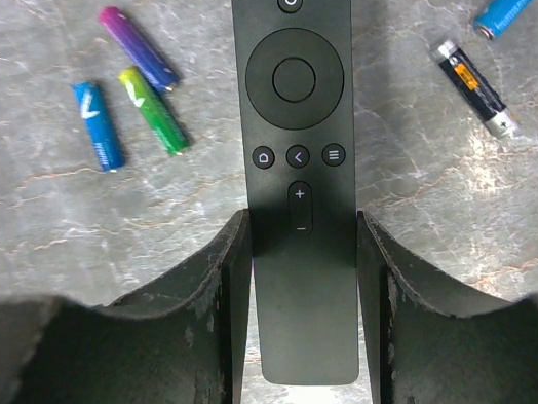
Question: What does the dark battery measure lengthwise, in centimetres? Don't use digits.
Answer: Four centimetres

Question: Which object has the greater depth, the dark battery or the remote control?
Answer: The dark battery

